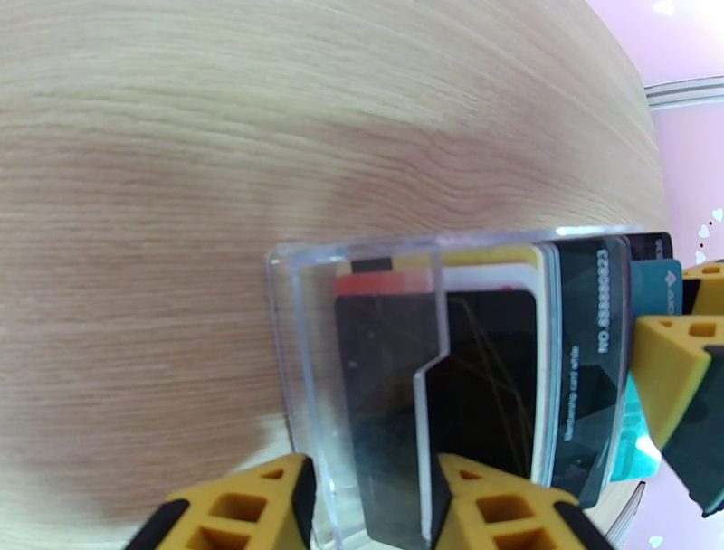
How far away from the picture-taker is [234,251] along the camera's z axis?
0.312 ft

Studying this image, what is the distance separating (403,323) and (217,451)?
2.45 inches

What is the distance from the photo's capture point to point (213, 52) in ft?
0.29

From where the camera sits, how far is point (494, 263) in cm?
8.0

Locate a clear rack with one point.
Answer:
[303,362]

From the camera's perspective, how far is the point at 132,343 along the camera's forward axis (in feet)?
0.26

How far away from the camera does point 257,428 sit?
9.9 centimetres

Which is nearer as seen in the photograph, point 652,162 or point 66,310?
point 66,310

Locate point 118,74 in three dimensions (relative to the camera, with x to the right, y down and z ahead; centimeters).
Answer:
(-6.6, -5.6, 7.2)

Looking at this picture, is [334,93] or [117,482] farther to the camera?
[334,93]

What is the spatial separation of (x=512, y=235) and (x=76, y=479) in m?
0.19

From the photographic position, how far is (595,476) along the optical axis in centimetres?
8.7

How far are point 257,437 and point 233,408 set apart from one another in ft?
0.04

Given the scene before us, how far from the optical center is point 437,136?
136 millimetres

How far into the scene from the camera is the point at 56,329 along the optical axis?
0.222 feet

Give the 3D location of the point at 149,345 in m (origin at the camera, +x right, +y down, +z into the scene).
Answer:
(-0.053, 0.016, 0.083)

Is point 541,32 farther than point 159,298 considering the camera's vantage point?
Yes

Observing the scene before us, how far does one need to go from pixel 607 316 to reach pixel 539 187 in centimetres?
11.5
